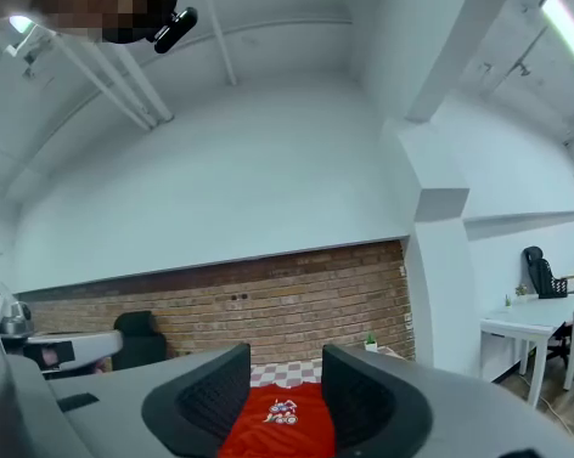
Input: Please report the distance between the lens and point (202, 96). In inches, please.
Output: Approx. 58.1 inches.
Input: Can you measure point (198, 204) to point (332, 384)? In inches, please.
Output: Approx. 48.4 inches.
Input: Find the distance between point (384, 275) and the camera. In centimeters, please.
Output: Approx. 107.0 centimeters.
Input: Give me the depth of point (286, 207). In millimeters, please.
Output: Approx. 1087 millimeters.
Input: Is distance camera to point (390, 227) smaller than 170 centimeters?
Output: Yes.
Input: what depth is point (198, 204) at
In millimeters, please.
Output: Approx. 1127 millimeters.
